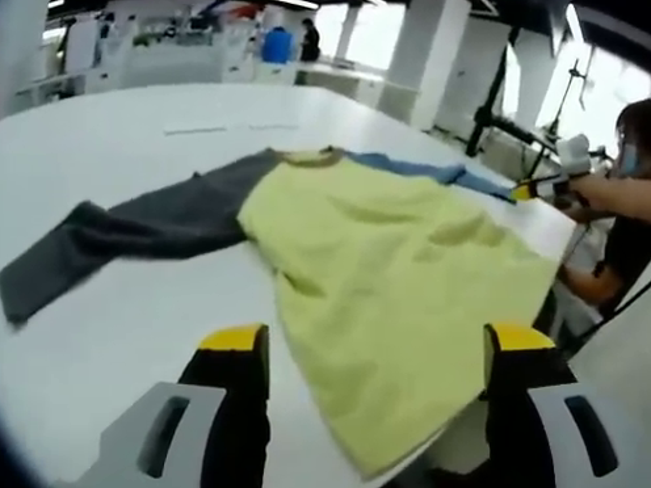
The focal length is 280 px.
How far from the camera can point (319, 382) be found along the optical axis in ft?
0.56

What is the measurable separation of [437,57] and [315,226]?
4405 mm

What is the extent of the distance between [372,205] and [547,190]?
13.97 inches

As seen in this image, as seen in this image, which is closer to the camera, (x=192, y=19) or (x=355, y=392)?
(x=355, y=392)

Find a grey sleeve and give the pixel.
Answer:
(127, 236)

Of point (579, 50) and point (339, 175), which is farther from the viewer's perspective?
point (579, 50)

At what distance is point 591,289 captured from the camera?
1.585ft

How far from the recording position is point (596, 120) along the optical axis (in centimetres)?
214.6

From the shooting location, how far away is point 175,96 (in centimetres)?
67.6

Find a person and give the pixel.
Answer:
(639, 197)

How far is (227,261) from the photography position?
0.809 feet

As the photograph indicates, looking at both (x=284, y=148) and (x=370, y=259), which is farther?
(x=284, y=148)

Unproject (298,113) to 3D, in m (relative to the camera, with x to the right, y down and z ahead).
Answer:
(-0.082, -0.346, 0.691)

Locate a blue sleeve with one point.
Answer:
[449,175]

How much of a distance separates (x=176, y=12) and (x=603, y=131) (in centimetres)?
795.3

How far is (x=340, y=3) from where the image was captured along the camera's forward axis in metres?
4.59

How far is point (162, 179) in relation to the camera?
1.076ft

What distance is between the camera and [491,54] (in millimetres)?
3229

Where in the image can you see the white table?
(114, 335)

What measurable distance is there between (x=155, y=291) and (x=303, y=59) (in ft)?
15.99

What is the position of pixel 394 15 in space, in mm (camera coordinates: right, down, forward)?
(1108, -4282, 3813)
